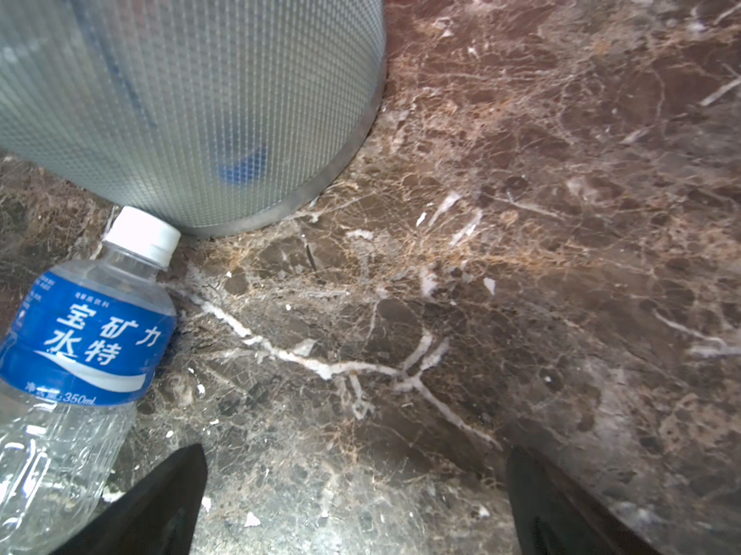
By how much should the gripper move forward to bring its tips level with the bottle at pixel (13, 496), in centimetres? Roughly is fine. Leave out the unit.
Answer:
2
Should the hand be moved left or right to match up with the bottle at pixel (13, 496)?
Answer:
left
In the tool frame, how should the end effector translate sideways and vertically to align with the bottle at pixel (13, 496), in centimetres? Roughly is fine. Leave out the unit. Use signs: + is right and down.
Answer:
(-14, 4)
